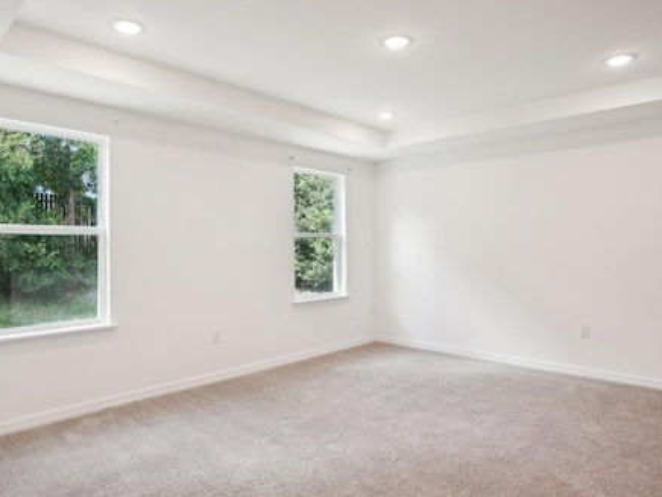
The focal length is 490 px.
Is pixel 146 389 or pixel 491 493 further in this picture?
pixel 146 389

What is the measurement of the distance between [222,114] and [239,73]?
0.47 metres

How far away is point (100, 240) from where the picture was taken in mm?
3707

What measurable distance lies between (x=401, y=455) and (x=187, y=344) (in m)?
2.17

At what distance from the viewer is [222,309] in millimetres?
4463

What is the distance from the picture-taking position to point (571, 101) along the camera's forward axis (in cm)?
409

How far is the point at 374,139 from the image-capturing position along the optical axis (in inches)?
206

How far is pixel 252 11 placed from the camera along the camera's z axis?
8.58 feet

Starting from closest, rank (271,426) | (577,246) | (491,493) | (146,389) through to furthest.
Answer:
(491,493)
(271,426)
(146,389)
(577,246)

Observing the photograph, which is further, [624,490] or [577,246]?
[577,246]

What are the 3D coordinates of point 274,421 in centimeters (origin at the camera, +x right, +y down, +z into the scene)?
(-39, 120, 337)

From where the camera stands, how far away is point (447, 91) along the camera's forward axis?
4.01 m

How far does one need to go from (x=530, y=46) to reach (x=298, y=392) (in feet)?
9.99

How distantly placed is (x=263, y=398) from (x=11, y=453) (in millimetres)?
1684

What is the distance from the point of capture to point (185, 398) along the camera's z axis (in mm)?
3867

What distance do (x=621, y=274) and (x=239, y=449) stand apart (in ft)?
11.7

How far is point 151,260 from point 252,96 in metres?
1.57

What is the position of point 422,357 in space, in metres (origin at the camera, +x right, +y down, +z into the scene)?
(0.98, 1.17, 5.24)

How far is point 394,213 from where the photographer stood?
236 inches

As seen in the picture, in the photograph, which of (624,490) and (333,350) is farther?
(333,350)

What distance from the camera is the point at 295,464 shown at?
272cm

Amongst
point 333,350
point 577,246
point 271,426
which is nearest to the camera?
point 271,426

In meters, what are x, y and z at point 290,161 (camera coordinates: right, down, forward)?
(-0.42, -0.91, 5.13)
